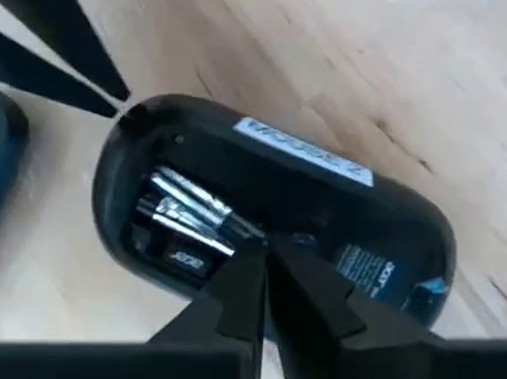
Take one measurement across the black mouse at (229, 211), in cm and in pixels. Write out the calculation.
Actual span ≈ 10.2 cm
Opposite edges: (102, 156), (443, 303)
Span in pixels = √((443 − 102)² + (303 − 156)²) = 371 px
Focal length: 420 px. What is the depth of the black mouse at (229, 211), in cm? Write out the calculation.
Distance from the camera = focal length × actual span ÷ span in pixels = 420 × 10.2 ÷ 371 = 11.5 cm
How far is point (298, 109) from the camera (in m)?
0.140
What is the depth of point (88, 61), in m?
0.118
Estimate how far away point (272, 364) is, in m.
0.148
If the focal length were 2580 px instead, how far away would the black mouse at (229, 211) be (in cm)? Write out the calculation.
Distance from the camera = focal length × actual span ÷ span in pixels = 2580 × 10.2 ÷ 371 = 70.9 cm
